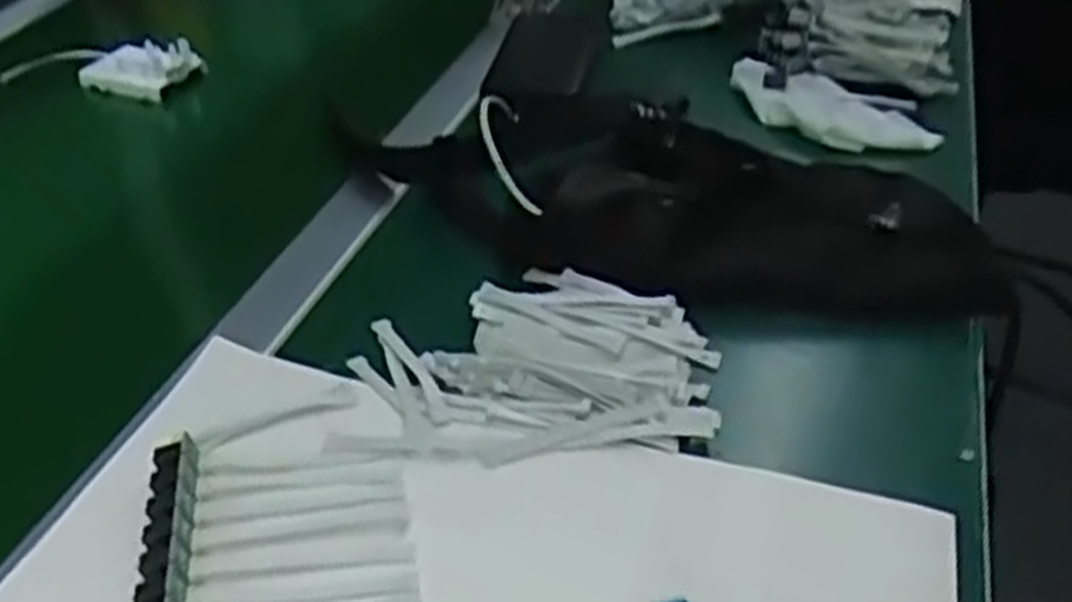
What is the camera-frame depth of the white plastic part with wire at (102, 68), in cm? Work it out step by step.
Opposite edges: (0, 76), (207, 68)
Real span across the line of sight ≈ 17.3 cm
Span in pixels = √((207 - 0)² + (76 - 68)²) = 207 px
Focal length ≈ 1080 px
Distance from the camera = focal length × real span / span in pixels = 1080 × 17.3 / 207 = 90.3 cm
